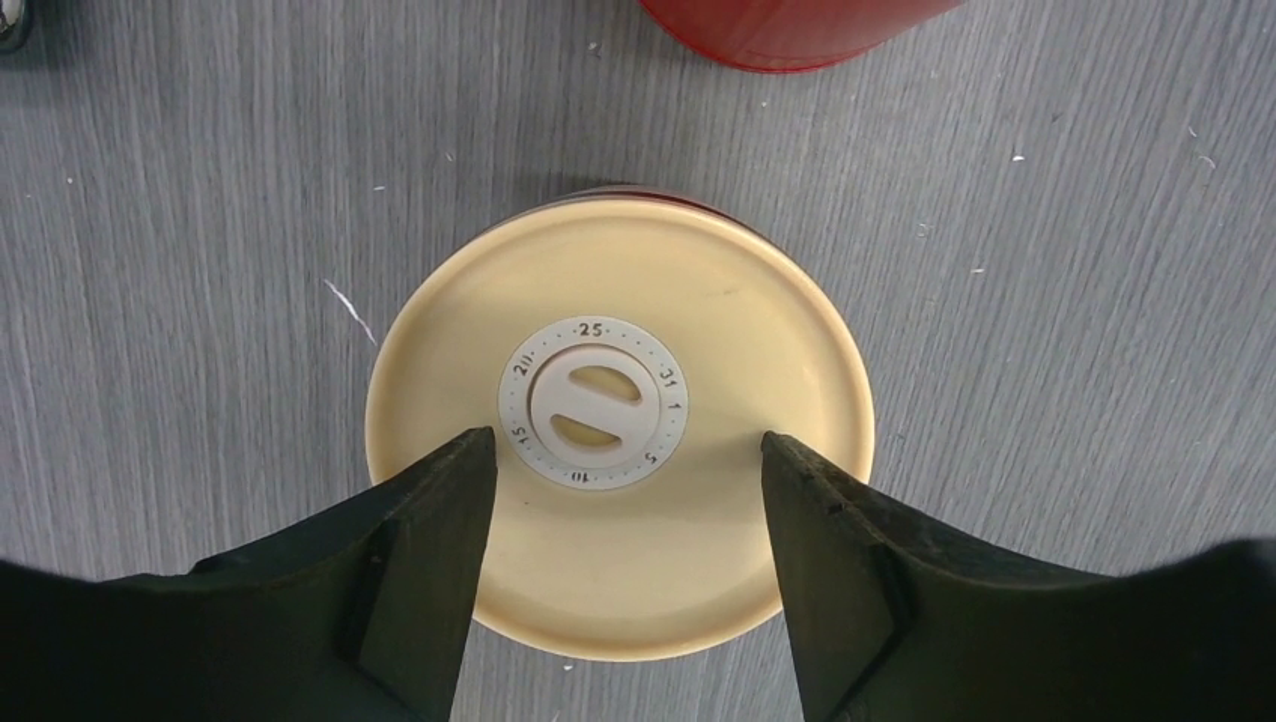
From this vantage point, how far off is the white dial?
Roughly 146 mm
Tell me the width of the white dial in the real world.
Roughly 42 mm
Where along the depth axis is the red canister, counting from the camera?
Roughly 144 mm
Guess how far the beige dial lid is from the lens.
Roughly 161 mm
